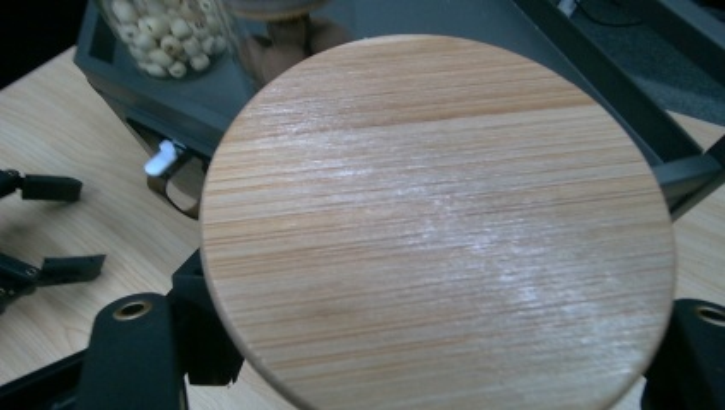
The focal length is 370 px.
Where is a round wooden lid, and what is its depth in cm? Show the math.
Position in the image: (440, 224)
Opposite edges: (202, 222), (671, 222)
Size in pixels = 671 − 202 = 469 px
True size ≈ 8.4 cm
Depth = focal length × true size ÷ size in pixels = 370 × 8.4 ÷ 469 = 6.6 cm
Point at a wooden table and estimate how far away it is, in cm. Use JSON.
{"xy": [93, 171], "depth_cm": 35.7}
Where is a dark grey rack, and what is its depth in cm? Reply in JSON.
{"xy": [129, 94], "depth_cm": 21.9}
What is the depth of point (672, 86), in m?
1.30
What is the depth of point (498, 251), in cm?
6.3
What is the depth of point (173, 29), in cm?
21.5
